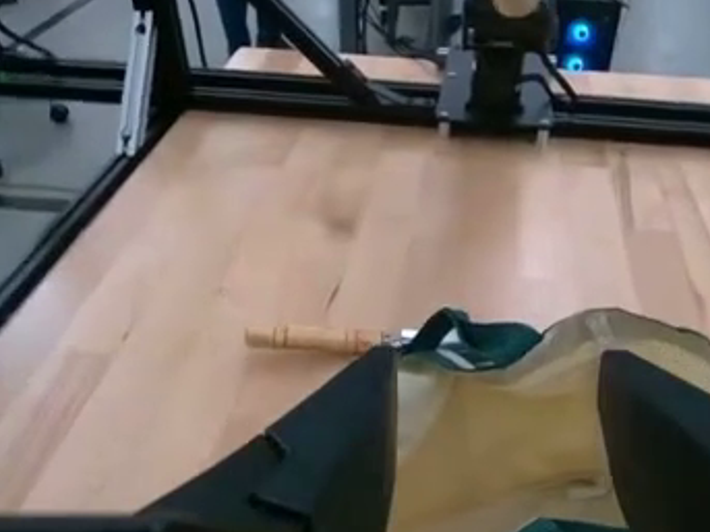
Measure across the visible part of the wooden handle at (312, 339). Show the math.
Real span ≈ 9.1 cm
Endpoints: (245, 335), (377, 343)
Span in the image = √((377 - 245)² + (343 - 335)²) = 132 px
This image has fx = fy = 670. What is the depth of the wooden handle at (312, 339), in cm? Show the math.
Depth = focal length · real span / span in the image = 670 · 9.1 / 132 = 46.2 cm
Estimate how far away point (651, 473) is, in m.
0.086
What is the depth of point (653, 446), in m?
0.084
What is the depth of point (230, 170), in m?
0.648
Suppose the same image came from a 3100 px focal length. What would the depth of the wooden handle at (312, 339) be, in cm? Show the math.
Depth = focal length · real span / span in the image = 3100 · 9.1 / 132 = 213.7 cm
